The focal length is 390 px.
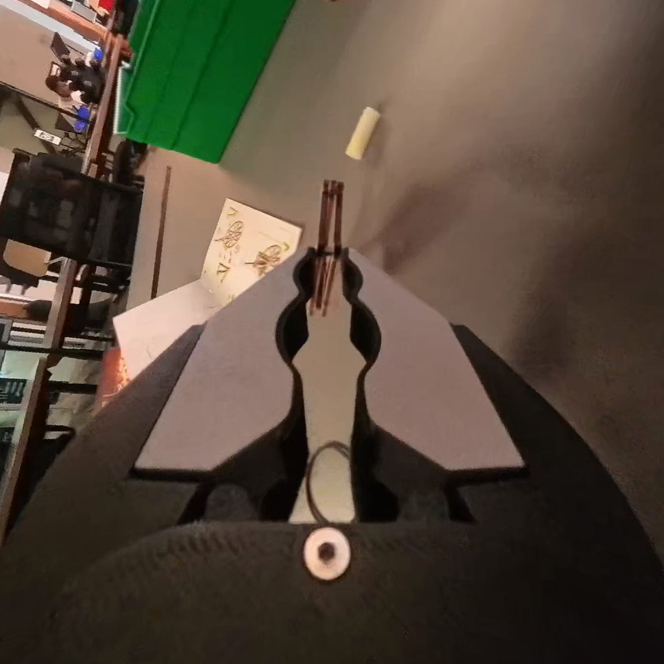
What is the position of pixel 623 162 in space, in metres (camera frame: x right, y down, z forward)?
(0.091, -0.053, 0.115)

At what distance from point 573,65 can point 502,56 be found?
3.5 centimetres

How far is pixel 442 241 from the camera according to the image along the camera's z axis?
16.5 cm

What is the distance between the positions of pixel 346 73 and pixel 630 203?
8.02 inches

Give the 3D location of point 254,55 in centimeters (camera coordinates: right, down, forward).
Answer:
(-7.4, -26.5, 34.1)

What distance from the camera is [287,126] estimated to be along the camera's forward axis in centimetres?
29.6

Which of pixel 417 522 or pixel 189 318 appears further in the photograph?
pixel 189 318

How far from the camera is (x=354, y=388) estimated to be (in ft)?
0.639

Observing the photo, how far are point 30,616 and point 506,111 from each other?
7.51 inches

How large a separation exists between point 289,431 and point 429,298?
0.111 meters

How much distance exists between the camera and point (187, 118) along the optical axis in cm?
36.2

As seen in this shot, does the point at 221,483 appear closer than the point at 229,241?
Yes

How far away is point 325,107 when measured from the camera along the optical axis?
255mm

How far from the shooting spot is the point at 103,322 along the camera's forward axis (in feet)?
15.218

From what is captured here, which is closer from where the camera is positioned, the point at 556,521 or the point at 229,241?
the point at 556,521

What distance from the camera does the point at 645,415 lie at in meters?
0.107

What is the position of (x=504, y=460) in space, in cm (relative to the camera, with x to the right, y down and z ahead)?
(2.9, 2.1, 6.8)

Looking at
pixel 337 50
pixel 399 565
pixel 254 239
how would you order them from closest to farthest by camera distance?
pixel 399 565 → pixel 337 50 → pixel 254 239

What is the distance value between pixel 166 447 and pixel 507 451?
0.195 ft

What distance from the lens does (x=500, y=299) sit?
142 mm

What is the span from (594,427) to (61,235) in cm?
224.5

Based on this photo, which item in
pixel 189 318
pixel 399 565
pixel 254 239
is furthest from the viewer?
pixel 189 318

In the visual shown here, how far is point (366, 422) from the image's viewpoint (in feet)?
0.252
